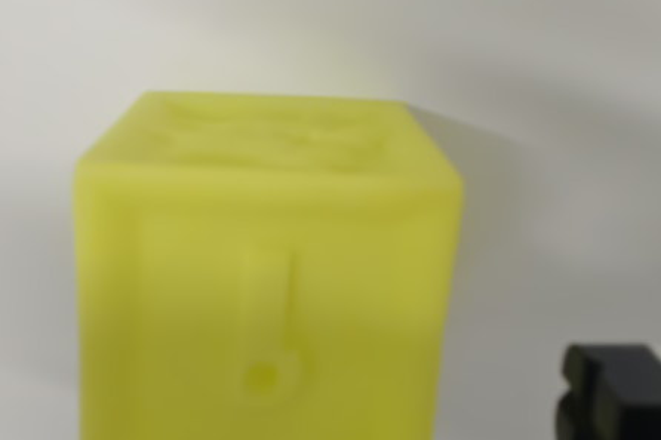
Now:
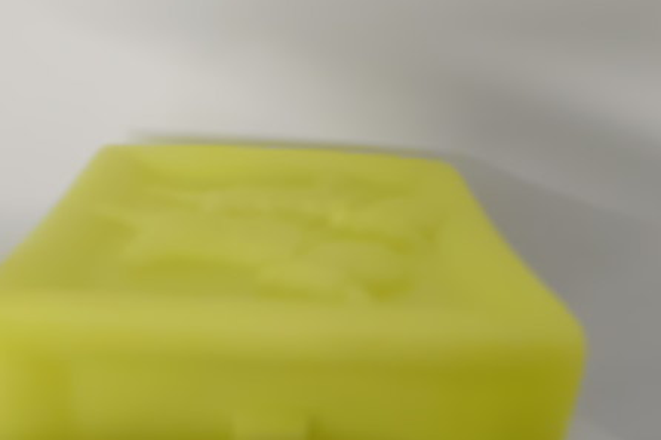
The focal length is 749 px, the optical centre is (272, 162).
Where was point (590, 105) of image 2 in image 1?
[522, 68]
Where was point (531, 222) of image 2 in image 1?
[477, 164]
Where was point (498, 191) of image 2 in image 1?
[450, 139]
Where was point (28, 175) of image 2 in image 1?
[72, 128]
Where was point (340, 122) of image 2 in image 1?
[321, 83]
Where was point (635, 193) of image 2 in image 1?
[560, 139]
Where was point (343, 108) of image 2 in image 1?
[324, 72]
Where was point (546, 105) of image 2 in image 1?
[486, 68]
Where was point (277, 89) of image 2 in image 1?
[271, 57]
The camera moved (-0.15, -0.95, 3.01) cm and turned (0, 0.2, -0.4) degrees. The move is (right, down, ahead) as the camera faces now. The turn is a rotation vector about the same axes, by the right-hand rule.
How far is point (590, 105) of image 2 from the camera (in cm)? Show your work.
In image 1: (522, 68)
Lens distortion: small
With the camera's turn undone = (522, 68) rotated by (0, -0.2, 0.4) degrees = (520, 70)
Disparity in x = 520 − 590 = -70 px
Pixels from centre = 520 − 272 = 248 px
Depth = (focal length × move right − pixels from centre × move ahead) ÷ disparity = (749 × (-0.15) − 248 × 3.01) ÷ (-70) = (-112.35 − 746.48) ÷ (-70) = -858.83 ÷ (-70) = 12.3 cm
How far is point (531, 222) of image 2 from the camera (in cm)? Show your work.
In image 1: (477, 164)
Lens distortion: small
With the camera's turn undone = (477, 164) rotated by (0, -0.2, 0.4) degrees = (474, 165)
Disparity in x = 474 − 531 = -57 px
Pixels from centre = 474 − 272 = 202 px
Depth = (focal length × move right − pixels from centre × move ahead) ÷ disparity = (749 × (-0.15) − 202 × 3.01) ÷ (-57) = (-112.35 − 608.02) ÷ (-57) = -720.37 ÷ (-57) = 12.6 cm
